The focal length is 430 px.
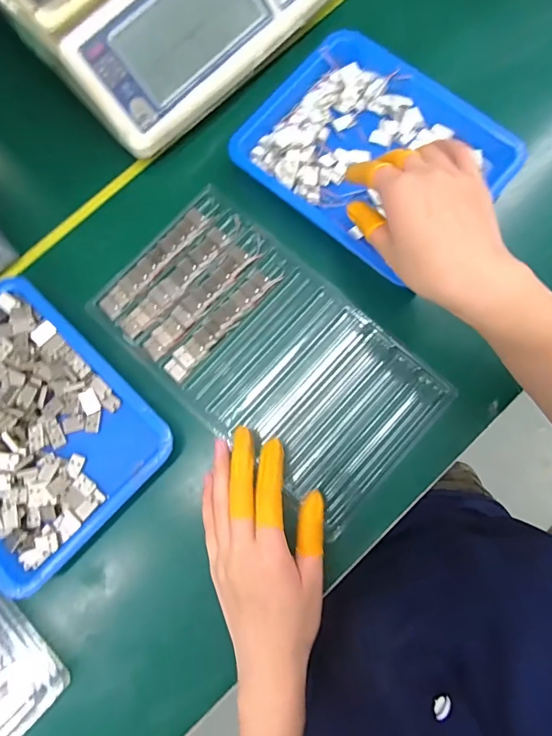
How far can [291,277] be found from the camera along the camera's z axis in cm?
38.7

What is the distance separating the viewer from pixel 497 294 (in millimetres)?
259

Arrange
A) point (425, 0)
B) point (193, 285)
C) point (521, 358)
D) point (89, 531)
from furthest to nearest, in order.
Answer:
1. point (425, 0)
2. point (193, 285)
3. point (89, 531)
4. point (521, 358)

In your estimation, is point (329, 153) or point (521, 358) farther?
point (329, 153)

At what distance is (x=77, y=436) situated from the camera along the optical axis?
1.220ft

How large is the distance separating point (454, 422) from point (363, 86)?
325 mm

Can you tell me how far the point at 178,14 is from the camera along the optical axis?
1.235ft

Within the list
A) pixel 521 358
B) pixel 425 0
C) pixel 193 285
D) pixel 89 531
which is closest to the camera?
pixel 521 358

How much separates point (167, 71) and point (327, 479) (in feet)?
1.252

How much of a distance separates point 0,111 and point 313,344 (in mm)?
425

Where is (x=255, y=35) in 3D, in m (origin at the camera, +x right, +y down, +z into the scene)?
(-0.019, -0.307, 0.401)

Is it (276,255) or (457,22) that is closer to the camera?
(276,255)

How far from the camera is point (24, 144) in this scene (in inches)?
18.65

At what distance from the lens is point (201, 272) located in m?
0.390

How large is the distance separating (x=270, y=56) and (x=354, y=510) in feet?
1.394

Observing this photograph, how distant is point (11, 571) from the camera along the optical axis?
345 mm

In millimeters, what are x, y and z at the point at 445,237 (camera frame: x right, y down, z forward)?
(103, -79, 264)

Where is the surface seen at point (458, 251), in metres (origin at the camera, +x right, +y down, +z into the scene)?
(0.110, -0.070, 0.261)

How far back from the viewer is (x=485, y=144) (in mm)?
388

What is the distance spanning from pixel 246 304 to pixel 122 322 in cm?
11.1

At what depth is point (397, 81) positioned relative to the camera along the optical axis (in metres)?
0.404

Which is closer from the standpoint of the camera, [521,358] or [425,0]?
[521,358]

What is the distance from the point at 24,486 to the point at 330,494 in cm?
25.2
